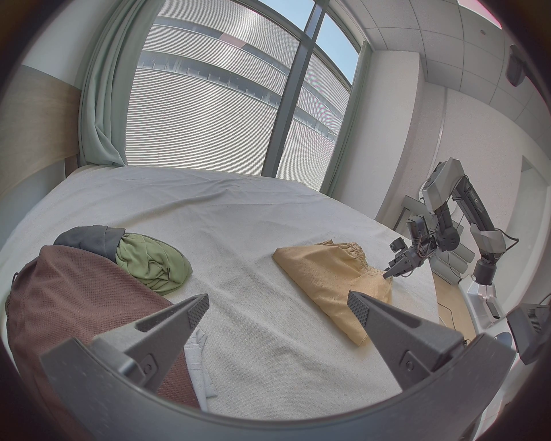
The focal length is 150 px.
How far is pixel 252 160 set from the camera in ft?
4.620

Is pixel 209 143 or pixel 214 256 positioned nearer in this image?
pixel 214 256

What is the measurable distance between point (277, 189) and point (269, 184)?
12.2cm

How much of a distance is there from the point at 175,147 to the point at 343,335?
131.9 centimetres

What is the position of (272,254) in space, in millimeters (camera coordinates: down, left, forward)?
(80, 7, 349)

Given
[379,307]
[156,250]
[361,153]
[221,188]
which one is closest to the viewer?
[379,307]

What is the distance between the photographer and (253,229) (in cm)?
42.9

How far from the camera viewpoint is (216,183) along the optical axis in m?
0.765

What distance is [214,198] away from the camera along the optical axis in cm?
54.4

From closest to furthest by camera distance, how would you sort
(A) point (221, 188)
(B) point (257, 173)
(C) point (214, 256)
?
(C) point (214, 256)
(A) point (221, 188)
(B) point (257, 173)

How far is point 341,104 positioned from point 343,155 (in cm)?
73.2

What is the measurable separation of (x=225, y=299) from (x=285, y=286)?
0.115 meters

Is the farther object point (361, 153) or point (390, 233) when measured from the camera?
point (361, 153)

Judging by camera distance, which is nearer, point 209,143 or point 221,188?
point 221,188

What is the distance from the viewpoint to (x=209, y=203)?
1.610 feet

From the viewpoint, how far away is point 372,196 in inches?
69.12

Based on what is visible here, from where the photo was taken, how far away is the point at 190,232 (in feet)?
1.074

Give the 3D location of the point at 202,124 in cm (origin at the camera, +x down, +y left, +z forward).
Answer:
(-73.9, 56.2, 94.4)

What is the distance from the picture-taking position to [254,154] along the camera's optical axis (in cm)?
139.7

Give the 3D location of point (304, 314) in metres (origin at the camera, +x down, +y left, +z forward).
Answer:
(0.159, -0.048, 0.225)

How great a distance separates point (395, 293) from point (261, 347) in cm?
37.8

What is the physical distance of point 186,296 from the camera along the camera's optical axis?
0.192 metres

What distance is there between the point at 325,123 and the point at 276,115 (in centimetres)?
71.0
